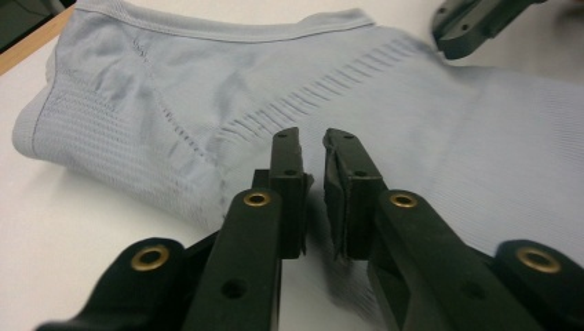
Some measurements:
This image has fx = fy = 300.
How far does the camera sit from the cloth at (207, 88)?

16.5 cm

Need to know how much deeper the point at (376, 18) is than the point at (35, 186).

5.3 cm

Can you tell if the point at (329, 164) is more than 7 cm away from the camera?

Yes

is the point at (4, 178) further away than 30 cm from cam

No

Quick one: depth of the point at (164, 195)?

13.9 cm

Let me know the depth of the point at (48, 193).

18.8 cm

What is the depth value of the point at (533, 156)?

12.6 cm

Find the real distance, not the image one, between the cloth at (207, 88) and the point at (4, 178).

16.0 cm

